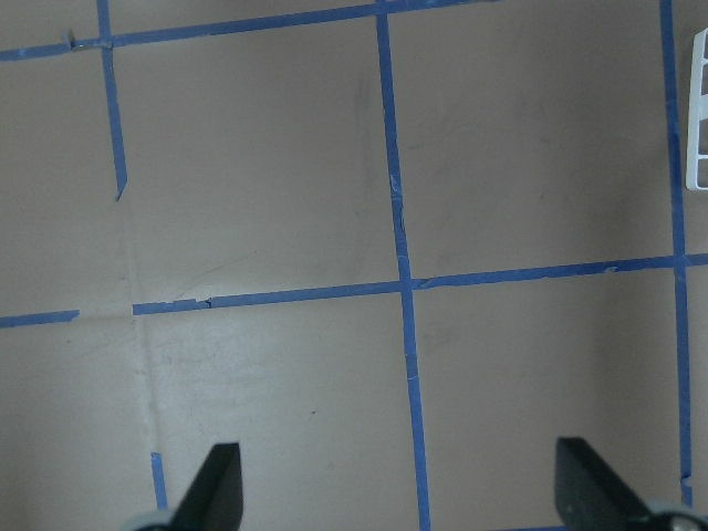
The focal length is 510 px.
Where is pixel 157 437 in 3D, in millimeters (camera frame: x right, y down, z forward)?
(-190, 165, 480)

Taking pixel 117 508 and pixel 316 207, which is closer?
pixel 316 207

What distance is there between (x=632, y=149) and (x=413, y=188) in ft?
0.62

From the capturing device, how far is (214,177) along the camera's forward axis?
456 millimetres

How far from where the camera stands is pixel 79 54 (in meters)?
0.45

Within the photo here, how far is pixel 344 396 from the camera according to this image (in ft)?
1.54

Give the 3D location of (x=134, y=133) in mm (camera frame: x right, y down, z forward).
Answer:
(-201, -115, 455)

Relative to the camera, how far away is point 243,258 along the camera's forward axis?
0.46 meters

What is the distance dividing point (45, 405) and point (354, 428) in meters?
0.29

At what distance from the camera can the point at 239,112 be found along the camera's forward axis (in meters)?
0.45

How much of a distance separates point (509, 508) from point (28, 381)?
0.47 metres

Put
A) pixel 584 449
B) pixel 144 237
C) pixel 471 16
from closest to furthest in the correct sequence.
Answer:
pixel 584 449 < pixel 471 16 < pixel 144 237

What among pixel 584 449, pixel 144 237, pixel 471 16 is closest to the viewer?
pixel 584 449

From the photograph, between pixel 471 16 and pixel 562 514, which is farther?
pixel 471 16

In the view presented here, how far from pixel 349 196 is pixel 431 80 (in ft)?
0.40

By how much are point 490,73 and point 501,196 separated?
0.345 feet

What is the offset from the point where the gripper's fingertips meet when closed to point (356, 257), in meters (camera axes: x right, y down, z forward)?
(-0.014, -0.064, 0.297)

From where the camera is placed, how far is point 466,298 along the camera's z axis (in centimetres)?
45.6

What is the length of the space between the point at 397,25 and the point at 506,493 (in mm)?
429

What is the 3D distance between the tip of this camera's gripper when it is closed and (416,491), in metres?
0.35

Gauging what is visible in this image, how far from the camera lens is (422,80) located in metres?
0.44

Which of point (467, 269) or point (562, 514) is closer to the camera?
point (562, 514)

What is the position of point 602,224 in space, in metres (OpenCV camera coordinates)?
(0.210, -0.033, 0.445)

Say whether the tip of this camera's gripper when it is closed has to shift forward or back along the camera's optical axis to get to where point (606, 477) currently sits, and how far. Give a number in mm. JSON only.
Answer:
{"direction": "back", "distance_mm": 39}

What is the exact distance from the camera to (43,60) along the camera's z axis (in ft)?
1.49

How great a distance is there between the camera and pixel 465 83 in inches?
17.29

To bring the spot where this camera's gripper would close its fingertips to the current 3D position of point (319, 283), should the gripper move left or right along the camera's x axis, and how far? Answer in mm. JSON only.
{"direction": "left", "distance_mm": 48}
